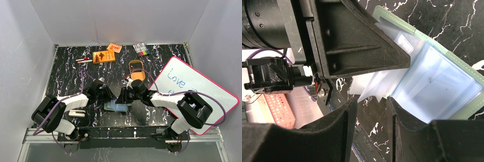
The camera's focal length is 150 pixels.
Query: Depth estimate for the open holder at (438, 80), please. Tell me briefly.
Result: Around 15.6 cm.
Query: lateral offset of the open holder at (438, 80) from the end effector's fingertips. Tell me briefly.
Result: Best guess: 7.2 cm right.
